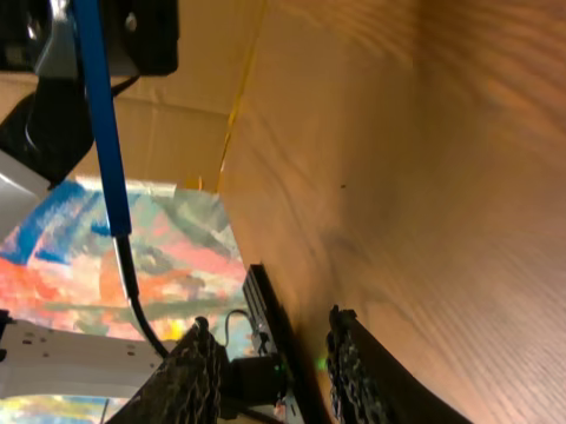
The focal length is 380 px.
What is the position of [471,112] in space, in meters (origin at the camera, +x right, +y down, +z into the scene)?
(0.149, -0.079, 0.312)

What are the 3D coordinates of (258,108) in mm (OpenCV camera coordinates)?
(-47, -198, 733)

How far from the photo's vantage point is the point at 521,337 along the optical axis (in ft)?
0.86

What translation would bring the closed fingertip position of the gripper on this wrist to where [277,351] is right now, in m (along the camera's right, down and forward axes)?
(-0.002, 0.156, 0.428)

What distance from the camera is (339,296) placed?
1.486ft

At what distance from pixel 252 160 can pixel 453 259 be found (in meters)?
0.48

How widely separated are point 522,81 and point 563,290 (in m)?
0.14

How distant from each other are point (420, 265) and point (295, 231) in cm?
24.1

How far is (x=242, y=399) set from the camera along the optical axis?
18.96 inches

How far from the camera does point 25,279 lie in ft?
3.15

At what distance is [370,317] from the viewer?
39.9 cm

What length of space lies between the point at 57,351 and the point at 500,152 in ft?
1.44

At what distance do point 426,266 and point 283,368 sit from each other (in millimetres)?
260

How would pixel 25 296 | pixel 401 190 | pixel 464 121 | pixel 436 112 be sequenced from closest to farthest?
pixel 464 121, pixel 436 112, pixel 401 190, pixel 25 296

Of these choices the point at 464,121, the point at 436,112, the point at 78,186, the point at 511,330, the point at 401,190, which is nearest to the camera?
the point at 511,330

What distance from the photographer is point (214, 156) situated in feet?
2.99

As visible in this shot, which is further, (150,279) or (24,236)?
(150,279)

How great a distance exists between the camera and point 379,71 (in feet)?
1.38

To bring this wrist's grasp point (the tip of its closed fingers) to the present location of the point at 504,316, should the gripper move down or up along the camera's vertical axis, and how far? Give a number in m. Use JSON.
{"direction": "down", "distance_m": 0.038}

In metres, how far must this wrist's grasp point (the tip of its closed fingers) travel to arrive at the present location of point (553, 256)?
0.23

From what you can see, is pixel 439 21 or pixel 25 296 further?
pixel 25 296

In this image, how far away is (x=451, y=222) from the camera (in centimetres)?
32.1

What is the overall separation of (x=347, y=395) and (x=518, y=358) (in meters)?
0.24

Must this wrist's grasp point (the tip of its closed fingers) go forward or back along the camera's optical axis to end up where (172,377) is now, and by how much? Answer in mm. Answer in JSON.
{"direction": "back", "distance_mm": 27}

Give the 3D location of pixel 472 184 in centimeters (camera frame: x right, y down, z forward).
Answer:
(14.6, -2.2, 30.6)

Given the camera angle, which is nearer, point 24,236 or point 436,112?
point 436,112

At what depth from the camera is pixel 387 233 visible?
0.39m
